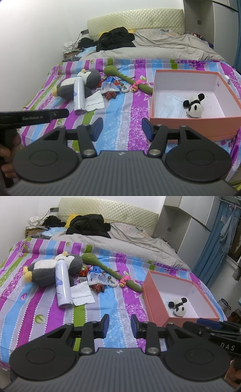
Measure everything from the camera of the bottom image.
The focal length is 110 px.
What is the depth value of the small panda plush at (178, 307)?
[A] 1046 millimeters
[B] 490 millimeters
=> [B] 490 millimeters
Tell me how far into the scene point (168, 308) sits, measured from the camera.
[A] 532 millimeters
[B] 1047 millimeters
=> [A] 532 millimeters
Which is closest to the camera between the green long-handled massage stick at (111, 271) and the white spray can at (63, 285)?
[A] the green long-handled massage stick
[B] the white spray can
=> [B] the white spray can
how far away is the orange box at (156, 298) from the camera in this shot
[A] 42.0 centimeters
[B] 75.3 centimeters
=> [A] 42.0 centimeters
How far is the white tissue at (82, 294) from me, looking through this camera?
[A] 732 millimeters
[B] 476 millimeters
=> [B] 476 millimeters
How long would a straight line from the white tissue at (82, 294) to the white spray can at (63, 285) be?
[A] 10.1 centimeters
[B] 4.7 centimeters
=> [A] 10.1 centimeters
